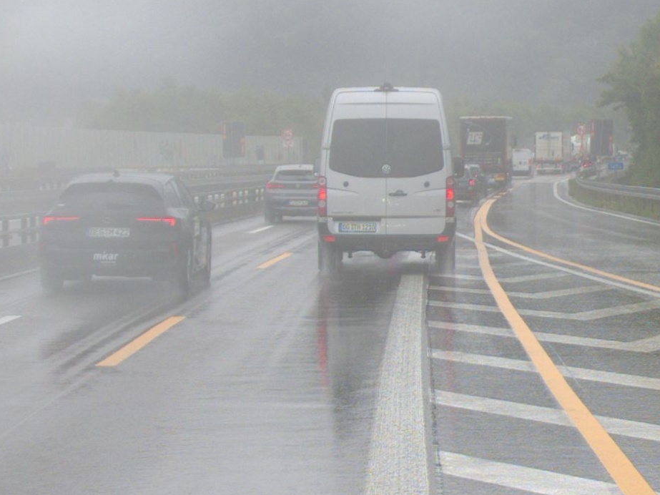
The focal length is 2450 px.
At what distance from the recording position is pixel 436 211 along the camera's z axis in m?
33.7

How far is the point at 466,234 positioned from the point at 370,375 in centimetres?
233

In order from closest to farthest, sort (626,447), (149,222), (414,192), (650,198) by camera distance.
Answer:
(626,447) → (149,222) → (414,192) → (650,198)

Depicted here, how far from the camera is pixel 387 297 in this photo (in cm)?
3383

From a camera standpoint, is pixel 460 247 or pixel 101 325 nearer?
pixel 101 325

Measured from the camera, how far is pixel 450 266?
33756 mm

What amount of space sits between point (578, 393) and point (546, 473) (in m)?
4.51

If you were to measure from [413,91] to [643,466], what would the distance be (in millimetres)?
21446

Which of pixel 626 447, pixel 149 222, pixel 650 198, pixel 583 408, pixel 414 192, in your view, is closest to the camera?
pixel 626 447

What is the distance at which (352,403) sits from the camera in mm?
33847

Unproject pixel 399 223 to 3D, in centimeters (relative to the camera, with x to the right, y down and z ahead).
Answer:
(95, -33, 3362)

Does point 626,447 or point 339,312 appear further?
point 339,312

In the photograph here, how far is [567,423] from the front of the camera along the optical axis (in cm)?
1493

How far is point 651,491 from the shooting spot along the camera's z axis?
11.8 meters

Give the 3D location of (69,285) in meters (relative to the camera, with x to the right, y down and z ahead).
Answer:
(-3.02, 0.44, 28.52)

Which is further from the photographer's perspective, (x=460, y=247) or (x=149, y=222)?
(x=460, y=247)

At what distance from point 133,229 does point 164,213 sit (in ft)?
1.32

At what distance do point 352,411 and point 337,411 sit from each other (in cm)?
22

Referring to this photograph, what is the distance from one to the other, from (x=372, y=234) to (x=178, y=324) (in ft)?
35.6

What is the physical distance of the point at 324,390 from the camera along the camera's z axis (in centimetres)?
3386

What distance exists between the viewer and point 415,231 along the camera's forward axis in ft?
111

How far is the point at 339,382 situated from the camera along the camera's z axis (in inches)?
1333

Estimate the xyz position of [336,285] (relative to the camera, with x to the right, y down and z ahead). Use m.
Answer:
(0.09, 0.52, 33.86)
